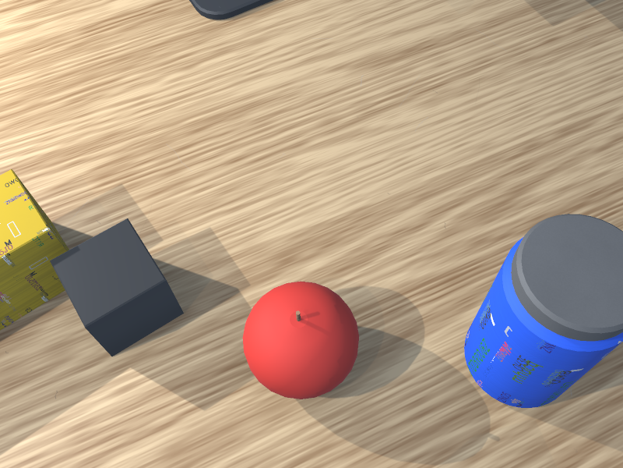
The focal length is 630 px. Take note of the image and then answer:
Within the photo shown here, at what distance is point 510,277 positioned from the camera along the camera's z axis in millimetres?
332

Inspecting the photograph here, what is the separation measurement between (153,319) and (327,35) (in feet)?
1.045

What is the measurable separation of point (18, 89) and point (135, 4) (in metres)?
0.143

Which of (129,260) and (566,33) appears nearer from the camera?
(129,260)

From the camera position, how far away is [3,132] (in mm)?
545

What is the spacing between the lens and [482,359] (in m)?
0.392

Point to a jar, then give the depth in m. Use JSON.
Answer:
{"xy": [549, 311], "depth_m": 0.304}

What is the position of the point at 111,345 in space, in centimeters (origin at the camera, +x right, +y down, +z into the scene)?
(-13.7, 7.6, 42.9)

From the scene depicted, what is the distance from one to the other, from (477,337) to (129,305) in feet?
0.728

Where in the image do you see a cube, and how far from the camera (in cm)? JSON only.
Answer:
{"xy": [117, 288], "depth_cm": 40.4}

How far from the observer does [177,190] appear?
0.510 meters

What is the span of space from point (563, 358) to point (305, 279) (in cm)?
19.8

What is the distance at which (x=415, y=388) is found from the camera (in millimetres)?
424

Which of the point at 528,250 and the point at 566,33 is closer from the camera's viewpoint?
the point at 528,250

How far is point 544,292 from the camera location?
309 millimetres

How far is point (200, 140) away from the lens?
1.754 feet

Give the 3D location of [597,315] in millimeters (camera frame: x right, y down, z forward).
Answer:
(138, 39, 302)

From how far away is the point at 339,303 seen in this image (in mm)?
394

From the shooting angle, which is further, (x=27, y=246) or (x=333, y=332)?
(x=27, y=246)
